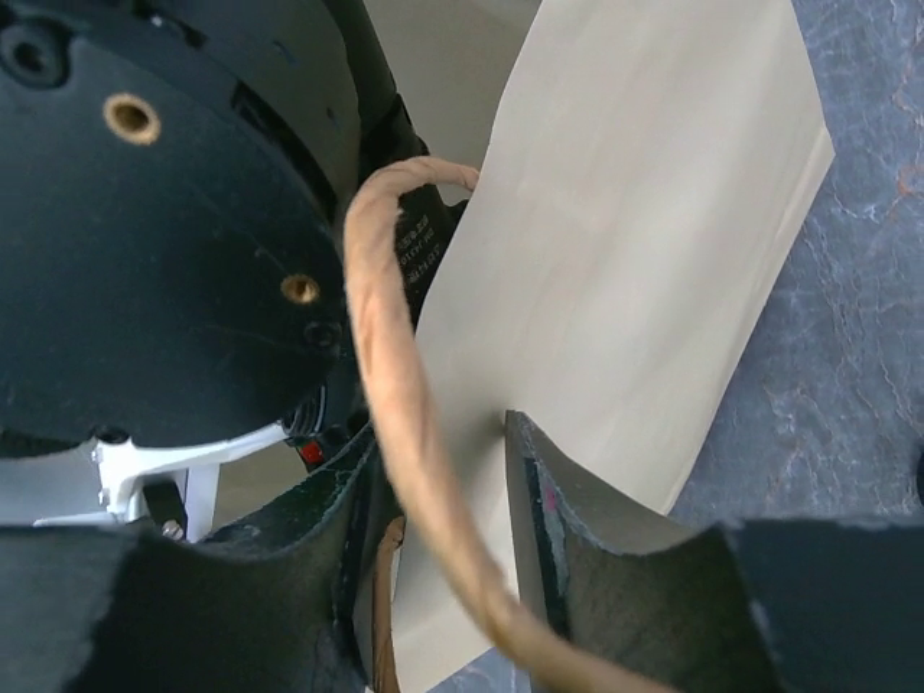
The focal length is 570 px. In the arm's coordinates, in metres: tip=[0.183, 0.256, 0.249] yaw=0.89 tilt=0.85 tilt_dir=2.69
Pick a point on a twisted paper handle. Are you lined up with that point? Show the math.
Twisted paper handle: pixel (419, 465)
Going straight down, the gripper lands at: (545, 362)
Offset right in the image ≈ 0.011 m (measured in the arm's xy plane; from this camera angle, the point appears left of the landing spot)
Offset up in the image ≈ 0.005 m (measured in the arm's xy plane; from this camera angle, the point appears below the landing spot)
Image right, in the arm's axes = (cos(yaw), sin(yaw)) = (cos(0.89), sin(0.89)) = (0.629, 0.777)
Image up, in the arm's axes = (-sin(yaw), cos(yaw)) = (-0.777, 0.629)
Move = offset right × image right + offset up × image up = 0.011 × (0.629, 0.777) + 0.005 × (-0.777, 0.629) = (0.003, 0.012) m
Target = tip + move = (0.183, 0.256) + (0.003, 0.012) = (0.186, 0.268) m
Distance to move = √(0.003² + 0.012²) = 0.012 m
Lined up (within 0.02 m)? 0.012 < 0.02, so yes
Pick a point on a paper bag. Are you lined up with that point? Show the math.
Paper bag: pixel (546, 328)
Going straight down, the gripper lands at: (545, 362)
Offset right in the image ≈ 0.023 m
Offset up in the image ≈ 0.025 m
Image right, in the arm's axes = (cos(yaw), sin(yaw)) = (cos(0.89), sin(0.89)) = (0.629, 0.777)
Image up, in the arm's axes = (-sin(yaw), cos(yaw)) = (-0.777, 0.629)
Move = offset right × image right + offset up × image up = 0.023 × (0.629, 0.777) + 0.025 × (-0.777, 0.629) = (-0.005, 0.034) m
Target = tip + move = (0.183, 0.256) + (-0.005, 0.034) = (0.178, 0.290) m
Distance to move = √((-0.005)² + 0.034²) = 0.034 m
Lined up (within 0.02 m)? 0.034 ≥ 0.02, so no
